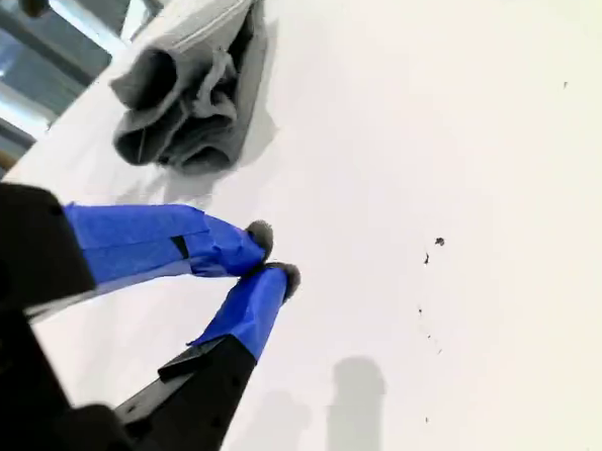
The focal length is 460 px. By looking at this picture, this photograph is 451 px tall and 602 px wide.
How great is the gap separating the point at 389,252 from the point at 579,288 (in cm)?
7.6

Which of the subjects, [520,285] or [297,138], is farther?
[297,138]

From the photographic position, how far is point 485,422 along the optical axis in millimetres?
149

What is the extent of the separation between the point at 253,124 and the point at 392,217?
158 millimetres

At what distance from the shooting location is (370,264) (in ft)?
0.68

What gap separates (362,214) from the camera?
0.741 ft

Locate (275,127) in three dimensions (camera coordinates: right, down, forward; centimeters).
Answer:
(-1.7, -6.7, 31.4)

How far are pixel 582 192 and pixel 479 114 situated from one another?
0.07 meters

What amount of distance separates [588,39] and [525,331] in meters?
0.14

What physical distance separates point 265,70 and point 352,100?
0.12 m

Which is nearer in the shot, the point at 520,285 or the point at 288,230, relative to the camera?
the point at 520,285

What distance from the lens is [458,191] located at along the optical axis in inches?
7.88

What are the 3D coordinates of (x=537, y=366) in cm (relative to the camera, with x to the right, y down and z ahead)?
(7.8, 4.6, 14.8)

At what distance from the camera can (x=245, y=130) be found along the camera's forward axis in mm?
335

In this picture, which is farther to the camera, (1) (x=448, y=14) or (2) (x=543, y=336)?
(1) (x=448, y=14)

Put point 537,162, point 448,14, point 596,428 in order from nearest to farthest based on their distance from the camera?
point 596,428 → point 537,162 → point 448,14

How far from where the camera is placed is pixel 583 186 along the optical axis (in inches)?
6.68

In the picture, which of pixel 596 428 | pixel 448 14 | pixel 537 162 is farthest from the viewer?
pixel 448 14

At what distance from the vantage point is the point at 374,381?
6.98 inches

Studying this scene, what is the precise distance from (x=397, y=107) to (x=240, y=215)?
11.3 centimetres

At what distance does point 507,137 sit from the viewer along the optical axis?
20.0 centimetres

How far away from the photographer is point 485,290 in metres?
0.17

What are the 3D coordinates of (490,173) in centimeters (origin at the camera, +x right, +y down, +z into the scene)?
(8.2, -2.2, 19.6)
